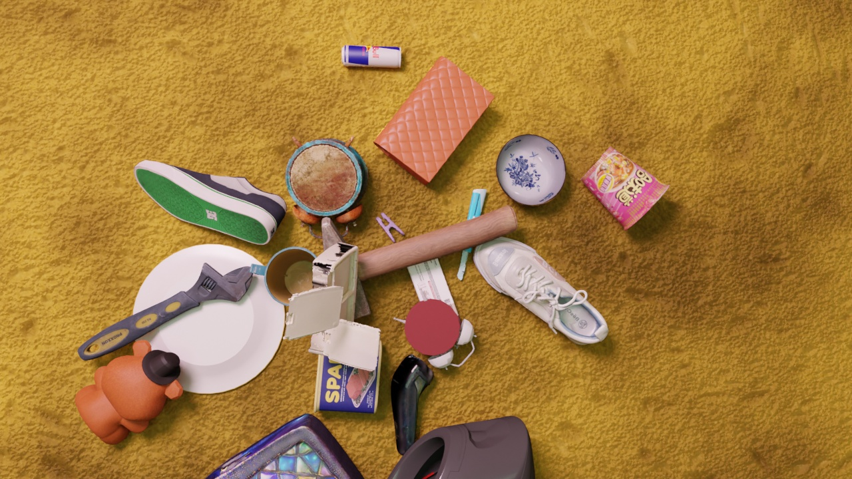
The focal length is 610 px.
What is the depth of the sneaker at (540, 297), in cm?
94.4
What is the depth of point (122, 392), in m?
0.831
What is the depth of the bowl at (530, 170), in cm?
98.0
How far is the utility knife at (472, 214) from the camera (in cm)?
98.1
